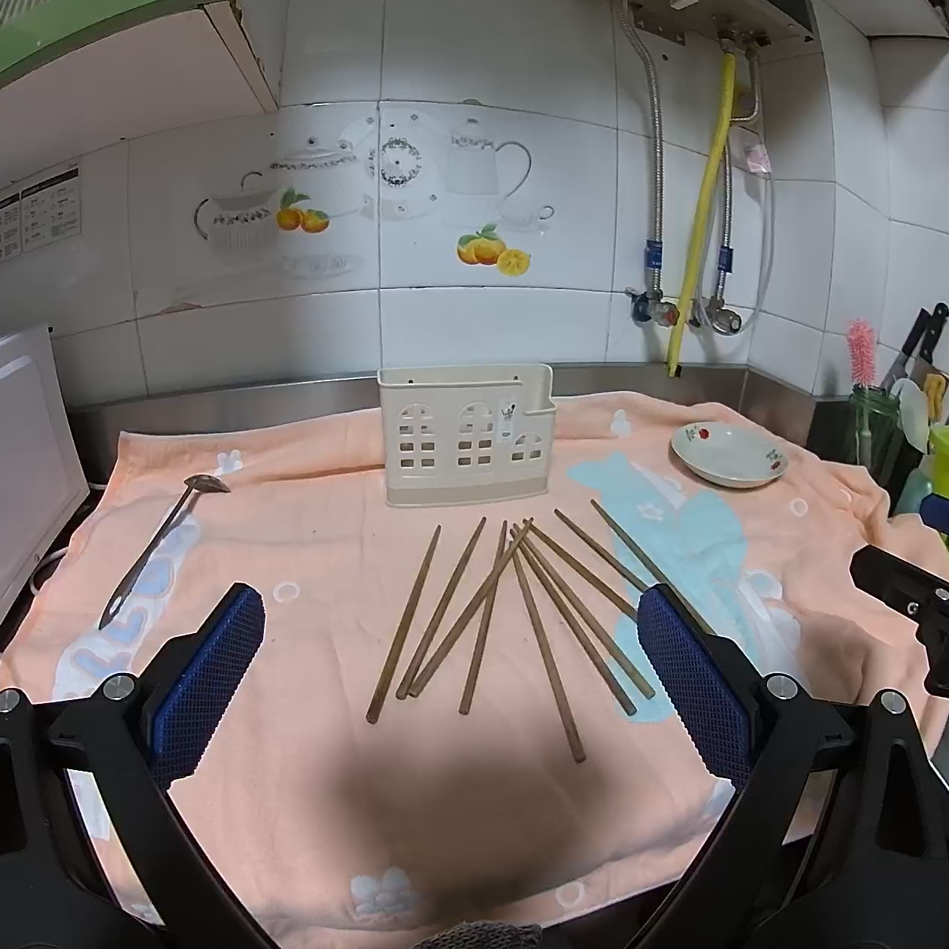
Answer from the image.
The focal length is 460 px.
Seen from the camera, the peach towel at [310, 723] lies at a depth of 26.4 cm.
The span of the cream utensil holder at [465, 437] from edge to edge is 18.8 cm.
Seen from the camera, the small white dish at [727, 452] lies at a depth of 61.8 cm.
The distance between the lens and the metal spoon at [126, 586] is 35.2 cm.
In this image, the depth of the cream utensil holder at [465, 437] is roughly 48.6 cm.
